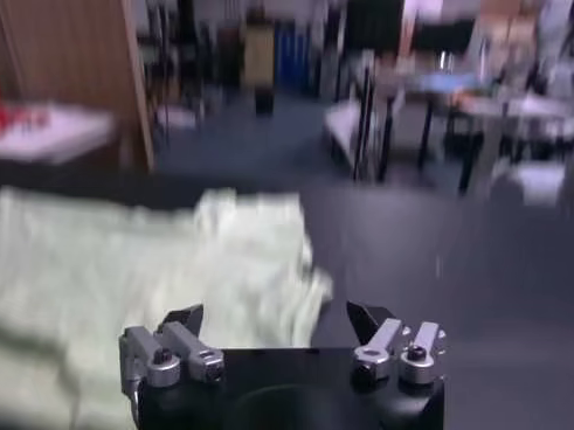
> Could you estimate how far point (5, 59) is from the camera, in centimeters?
145.6 cm
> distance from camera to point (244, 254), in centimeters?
48.3 cm
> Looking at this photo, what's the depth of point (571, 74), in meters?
2.180 m
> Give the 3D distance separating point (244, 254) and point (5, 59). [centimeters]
160.1 cm
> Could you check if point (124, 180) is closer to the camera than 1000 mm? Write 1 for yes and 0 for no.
1
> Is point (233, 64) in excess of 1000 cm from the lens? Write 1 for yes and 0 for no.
0
